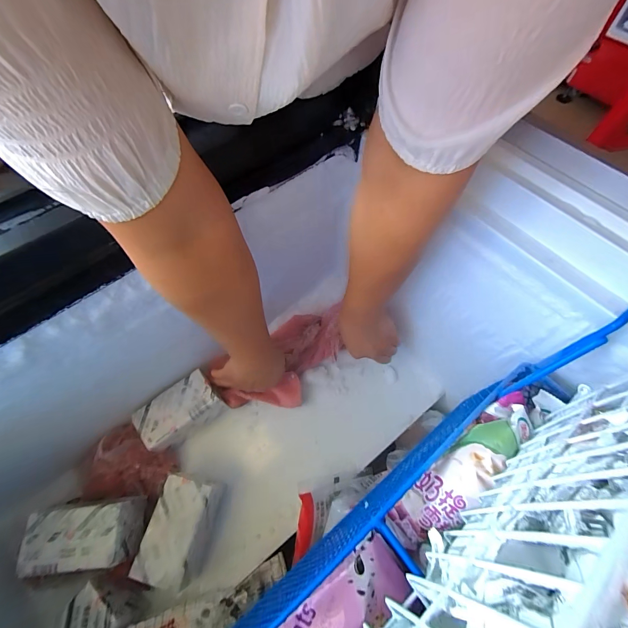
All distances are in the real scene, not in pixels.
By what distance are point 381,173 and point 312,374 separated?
0.391 metres

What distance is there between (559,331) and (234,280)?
290mm

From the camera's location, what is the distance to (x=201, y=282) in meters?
0.253

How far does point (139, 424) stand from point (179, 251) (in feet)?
1.192

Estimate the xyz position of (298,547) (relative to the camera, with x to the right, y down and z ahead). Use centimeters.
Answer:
(-2.1, 31.9, 43.6)

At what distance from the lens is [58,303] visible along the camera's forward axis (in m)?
0.278

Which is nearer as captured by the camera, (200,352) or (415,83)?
(415,83)

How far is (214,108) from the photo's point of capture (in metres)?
0.202

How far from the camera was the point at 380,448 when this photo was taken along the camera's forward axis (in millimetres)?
509

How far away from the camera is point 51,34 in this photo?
124 mm

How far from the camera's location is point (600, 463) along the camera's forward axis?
161mm

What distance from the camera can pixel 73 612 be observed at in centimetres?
38.1

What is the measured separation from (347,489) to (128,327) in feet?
1.198

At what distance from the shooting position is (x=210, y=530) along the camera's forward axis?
458mm

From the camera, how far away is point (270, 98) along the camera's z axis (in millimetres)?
194

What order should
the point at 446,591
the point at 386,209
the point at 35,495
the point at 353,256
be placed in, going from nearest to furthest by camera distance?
1. the point at 446,591
2. the point at 386,209
3. the point at 353,256
4. the point at 35,495

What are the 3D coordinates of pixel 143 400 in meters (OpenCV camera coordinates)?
(-0.260, 0.132, 0.486)

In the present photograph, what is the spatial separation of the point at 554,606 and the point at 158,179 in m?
0.264

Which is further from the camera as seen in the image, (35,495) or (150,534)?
(35,495)

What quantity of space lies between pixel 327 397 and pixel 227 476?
0.197m

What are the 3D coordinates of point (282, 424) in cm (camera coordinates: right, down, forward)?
(-5.3, 18.4, 53.2)

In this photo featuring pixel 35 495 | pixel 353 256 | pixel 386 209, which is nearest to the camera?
pixel 386 209

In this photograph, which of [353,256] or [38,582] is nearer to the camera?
[353,256]
